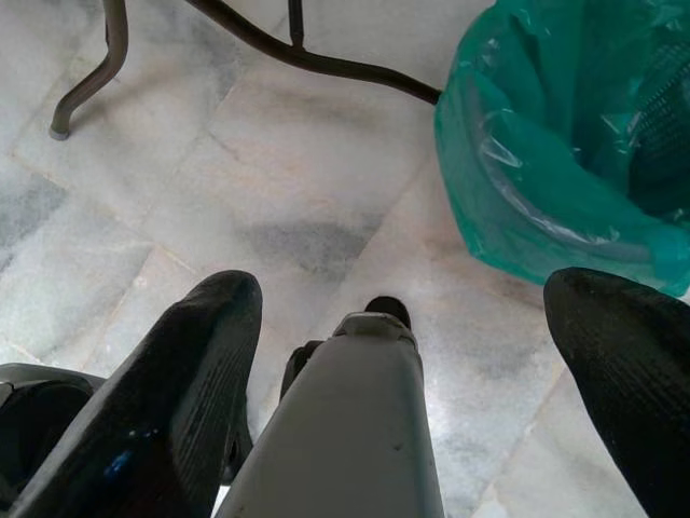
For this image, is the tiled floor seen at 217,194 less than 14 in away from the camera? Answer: no
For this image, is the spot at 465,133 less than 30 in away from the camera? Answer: yes
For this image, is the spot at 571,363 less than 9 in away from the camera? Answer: yes
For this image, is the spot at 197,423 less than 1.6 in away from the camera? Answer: no
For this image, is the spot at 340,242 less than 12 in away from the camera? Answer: no
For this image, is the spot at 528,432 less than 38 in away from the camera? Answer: yes
